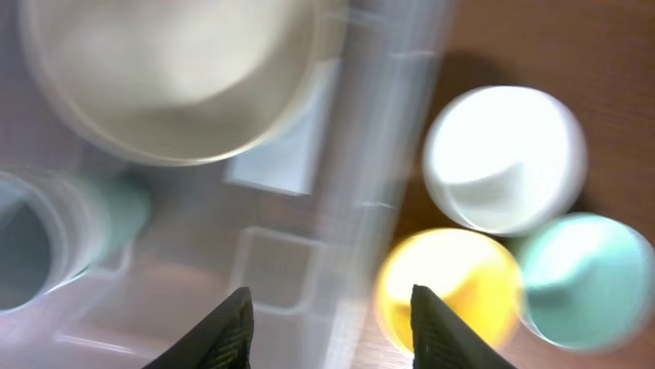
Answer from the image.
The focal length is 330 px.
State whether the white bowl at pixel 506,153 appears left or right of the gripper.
The white bowl at pixel 506,153? right.
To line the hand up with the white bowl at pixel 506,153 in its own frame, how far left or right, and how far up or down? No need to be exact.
You'd move 17 cm right and 3 cm down.
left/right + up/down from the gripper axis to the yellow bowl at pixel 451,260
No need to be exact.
Go 12 cm right and 13 cm down.
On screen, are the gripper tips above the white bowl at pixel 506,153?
No.
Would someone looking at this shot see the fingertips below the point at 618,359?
No.
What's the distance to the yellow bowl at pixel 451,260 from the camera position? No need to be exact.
About 32 cm from the camera.
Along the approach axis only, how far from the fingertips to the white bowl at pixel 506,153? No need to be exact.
The white bowl at pixel 506,153 is 23 cm ahead.
